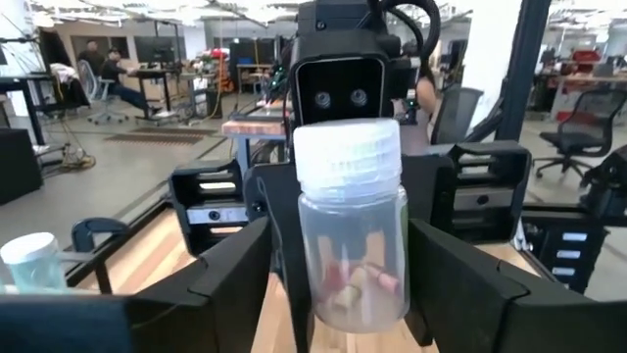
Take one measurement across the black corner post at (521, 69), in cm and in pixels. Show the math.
Physical size ≈ 4.3 cm
Edges: (509, 66), (533, 72)
Apparent size = √((533 − 509)² + (72 − 66)²) = 25 px
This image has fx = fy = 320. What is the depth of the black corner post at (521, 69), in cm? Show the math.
Distance = focal length × physical size ÷ apparent size = 320 × 4.3 ÷ 25 = 55.0 cm
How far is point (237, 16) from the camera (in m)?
4.943
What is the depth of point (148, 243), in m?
0.593
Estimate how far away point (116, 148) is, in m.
4.217
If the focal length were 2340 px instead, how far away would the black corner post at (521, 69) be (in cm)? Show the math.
Distance = focal length × physical size ÷ apparent size = 2340 × 4.3 ÷ 25 = 402.5 cm
